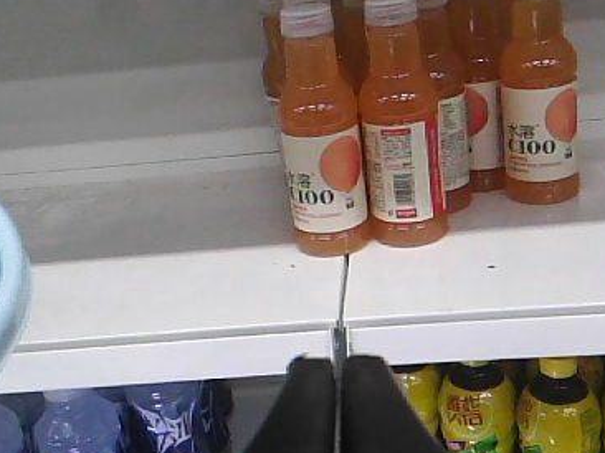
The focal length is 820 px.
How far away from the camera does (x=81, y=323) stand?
2.047ft

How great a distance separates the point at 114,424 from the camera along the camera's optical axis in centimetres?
74.4

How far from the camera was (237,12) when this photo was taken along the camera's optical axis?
83.8cm

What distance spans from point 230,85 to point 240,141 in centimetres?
6.1

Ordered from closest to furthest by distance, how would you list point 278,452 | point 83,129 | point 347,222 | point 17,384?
point 278,452 → point 17,384 → point 347,222 → point 83,129

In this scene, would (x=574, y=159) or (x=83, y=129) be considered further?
(x=83, y=129)

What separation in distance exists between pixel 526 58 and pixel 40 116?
0.521 meters

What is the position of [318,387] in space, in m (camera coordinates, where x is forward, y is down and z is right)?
(0.104, 0.020, 0.002)

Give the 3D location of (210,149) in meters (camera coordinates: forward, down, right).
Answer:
(0.891, -0.083, -0.099)

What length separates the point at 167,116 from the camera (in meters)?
0.887

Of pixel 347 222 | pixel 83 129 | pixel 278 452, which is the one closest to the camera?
pixel 278 452

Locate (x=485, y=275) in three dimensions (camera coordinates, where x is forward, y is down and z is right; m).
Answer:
(0.606, 0.036, 0.135)

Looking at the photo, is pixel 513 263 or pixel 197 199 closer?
pixel 513 263

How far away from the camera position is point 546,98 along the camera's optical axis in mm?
669

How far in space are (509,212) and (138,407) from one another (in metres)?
0.386

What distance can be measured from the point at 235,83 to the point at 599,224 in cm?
40.2

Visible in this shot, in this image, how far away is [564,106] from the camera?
0.674 m

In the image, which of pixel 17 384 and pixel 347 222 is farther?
pixel 347 222

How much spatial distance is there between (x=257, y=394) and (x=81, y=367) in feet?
1.441

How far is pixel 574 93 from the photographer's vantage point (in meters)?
0.678

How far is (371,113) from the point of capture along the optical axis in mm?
632

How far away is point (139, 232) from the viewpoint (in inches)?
30.31

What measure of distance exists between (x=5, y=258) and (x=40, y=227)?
56.0 cm
